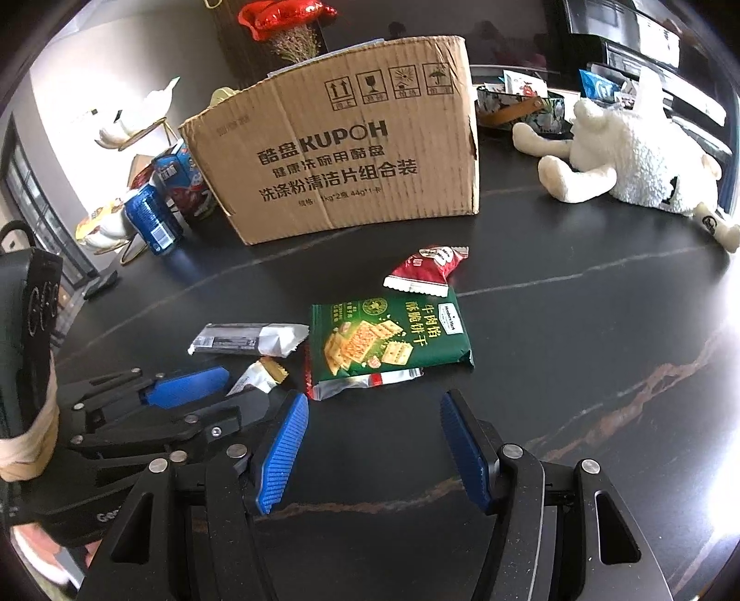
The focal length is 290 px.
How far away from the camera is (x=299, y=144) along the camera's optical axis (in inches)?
7.08

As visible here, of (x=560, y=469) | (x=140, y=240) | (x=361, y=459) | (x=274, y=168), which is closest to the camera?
(x=560, y=469)

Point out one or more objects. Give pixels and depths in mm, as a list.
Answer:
- cardboard box (352,153): 185 mm

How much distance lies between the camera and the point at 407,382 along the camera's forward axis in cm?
14.9

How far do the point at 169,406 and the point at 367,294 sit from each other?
150 millimetres

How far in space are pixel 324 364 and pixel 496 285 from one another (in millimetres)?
119

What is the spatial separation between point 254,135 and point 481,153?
0.27 metres

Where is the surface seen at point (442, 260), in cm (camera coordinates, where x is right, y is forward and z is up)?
(4.0, 16.3, 3.4)

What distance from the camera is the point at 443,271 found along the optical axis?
16.0 cm

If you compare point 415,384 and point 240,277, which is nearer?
point 415,384

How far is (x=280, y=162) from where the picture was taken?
0.632 ft

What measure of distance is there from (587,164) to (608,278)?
16.1 cm

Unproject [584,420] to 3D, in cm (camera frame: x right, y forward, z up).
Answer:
(10.8, 11.0, -5.2)

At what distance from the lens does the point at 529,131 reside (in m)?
0.27

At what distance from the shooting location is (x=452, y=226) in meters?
0.22

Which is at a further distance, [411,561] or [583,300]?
[583,300]

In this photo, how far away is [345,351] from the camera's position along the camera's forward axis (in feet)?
0.47

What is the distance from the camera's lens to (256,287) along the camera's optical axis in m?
0.23
